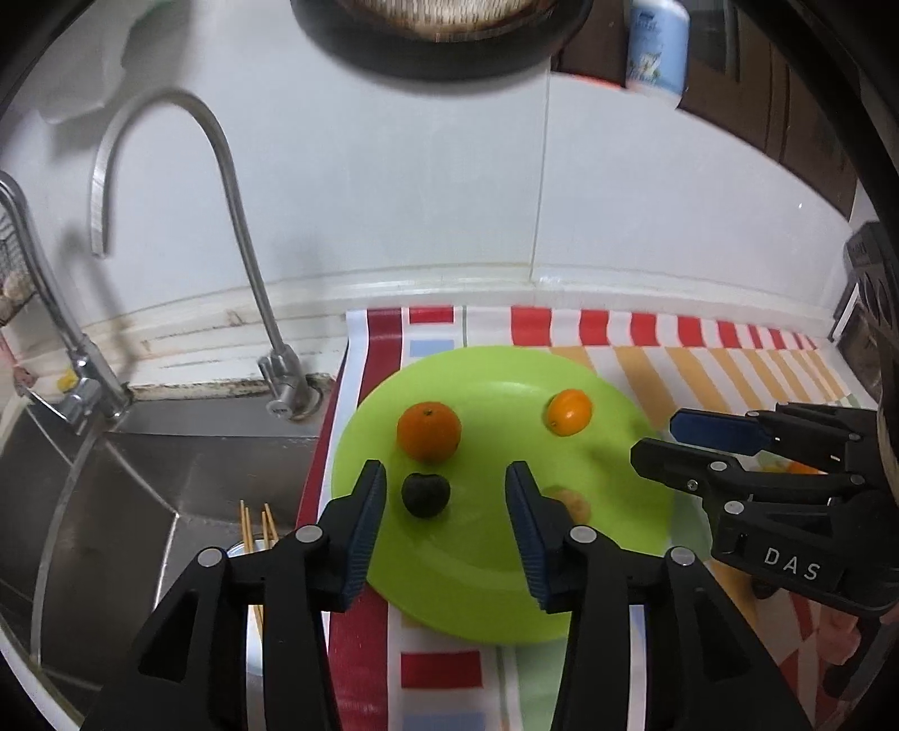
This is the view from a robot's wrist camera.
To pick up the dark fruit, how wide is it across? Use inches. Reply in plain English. Side to side, the width of the dark fruit is about 1.1 inches.
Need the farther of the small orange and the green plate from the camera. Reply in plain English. Of the small orange and the green plate, the one with the larger depth is the small orange.
